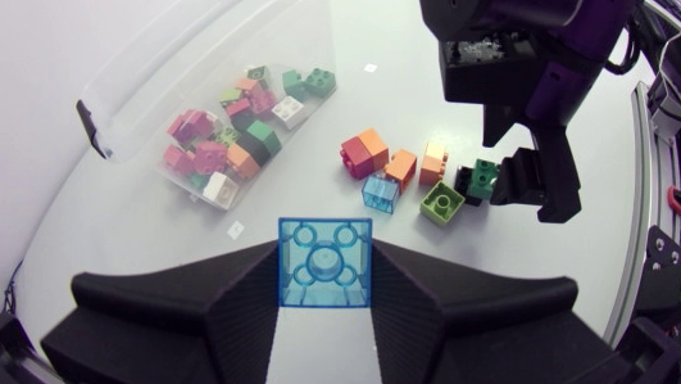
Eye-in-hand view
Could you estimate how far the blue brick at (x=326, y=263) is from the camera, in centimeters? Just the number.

10.0

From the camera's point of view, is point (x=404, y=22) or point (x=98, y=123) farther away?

point (x=404, y=22)

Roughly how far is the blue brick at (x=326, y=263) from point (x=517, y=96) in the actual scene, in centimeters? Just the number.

13.5

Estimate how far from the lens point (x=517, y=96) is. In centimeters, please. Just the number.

13.6

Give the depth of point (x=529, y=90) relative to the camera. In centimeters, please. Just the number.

12.9

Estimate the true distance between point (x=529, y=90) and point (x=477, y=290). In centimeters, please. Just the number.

13.2

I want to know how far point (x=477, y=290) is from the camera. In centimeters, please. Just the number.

5.2

